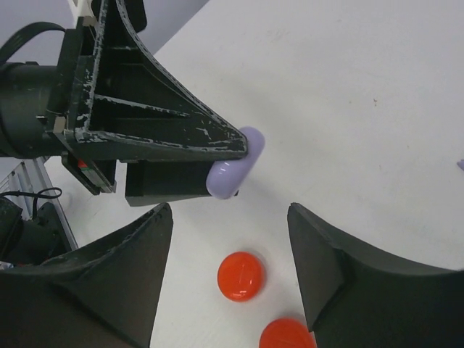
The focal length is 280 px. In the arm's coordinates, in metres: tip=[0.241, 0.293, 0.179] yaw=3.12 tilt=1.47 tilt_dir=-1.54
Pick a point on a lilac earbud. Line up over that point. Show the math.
Lilac earbud: at (228, 174)
Going straight down, the gripper lands at: (301, 278)
Offset right in the picture ≈ 0.001 m
Offset up in the picture ≈ 0.019 m
Picture right, in the arm's axes = (cos(yaw), sin(yaw)) = (cos(3.12), sin(3.12)) = (-1.000, 0.022)
Picture up, in the arm's axes = (-sin(yaw), cos(yaw)) = (-0.022, -1.000)
Move = offset right * picture right + offset up * picture up = 0.001 * (-1.000, 0.022) + 0.019 * (-0.022, -1.000) = (-0.001, -0.019) m
Goal = tip + move = (0.241, 0.293) + (-0.001, -0.019) = (0.240, 0.274) m
Distance to move = sqrt((-0.001)^2 + (-0.019)^2) = 0.019 m
Lined up already (within 0.02 m)? 0.019 < 0.02, so yes
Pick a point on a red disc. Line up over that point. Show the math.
Red disc: at (241, 273)
Going straight down, the gripper lands at: (301, 278)
Offset right in the picture ≈ -0.054 m
Offset up in the picture ≈ 0.005 m
Picture right, in the arm's axes = (cos(yaw), sin(yaw)) = (cos(3.12), sin(3.12)) = (-1.000, 0.022)
Picture up, in the arm's axes = (-sin(yaw), cos(yaw)) = (-0.022, -1.000)
Move = offset right * picture right + offset up * picture up = -0.054 * (-1.000, 0.022) + 0.005 * (-0.022, -1.000) = (0.054, -0.006) m
Goal = tip + move = (0.241, 0.293) + (0.054, -0.006) = (0.295, 0.287) m
Distance to move = sqrt(0.054^2 + (-0.006)^2) = 0.054 m
Lined up already (within 0.02 m)? 0.054 >= 0.02, so no
